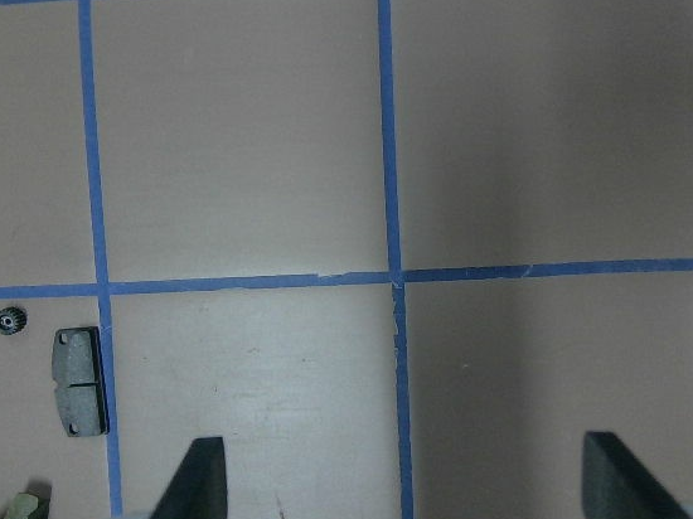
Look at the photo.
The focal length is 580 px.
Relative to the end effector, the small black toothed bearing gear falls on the left.
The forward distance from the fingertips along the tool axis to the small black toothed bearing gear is 31.0 cm.
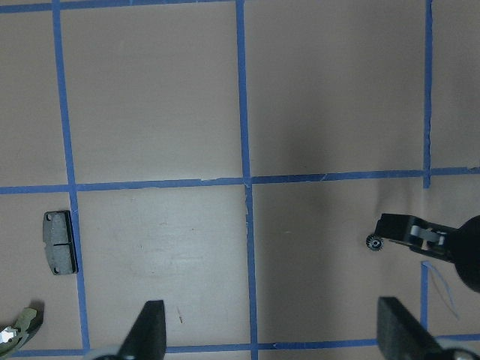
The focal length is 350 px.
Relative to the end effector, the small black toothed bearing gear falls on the right.
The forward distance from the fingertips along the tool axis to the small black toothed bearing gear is 31.2 cm.
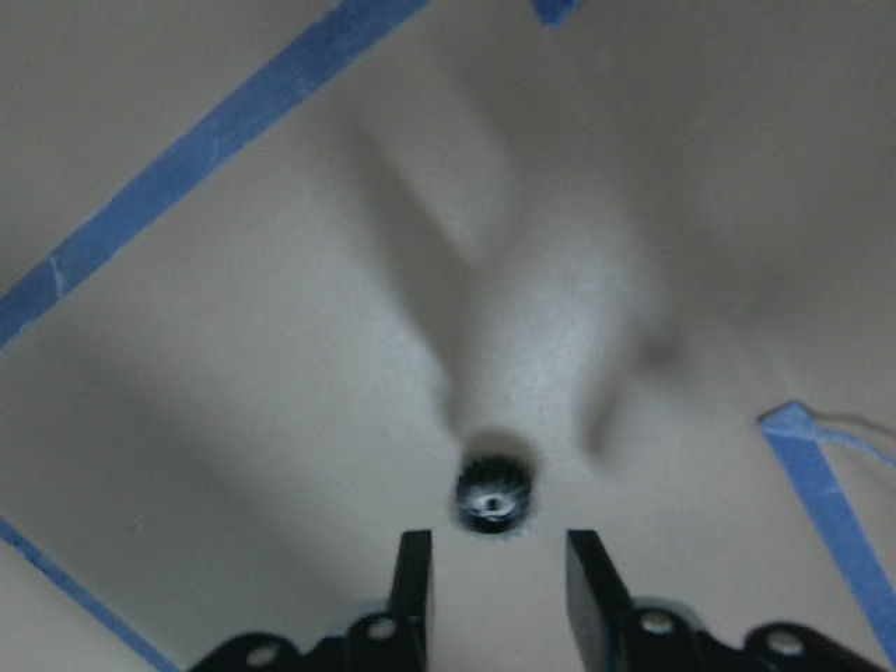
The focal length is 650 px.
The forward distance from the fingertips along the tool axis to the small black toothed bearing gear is 2.5 cm.
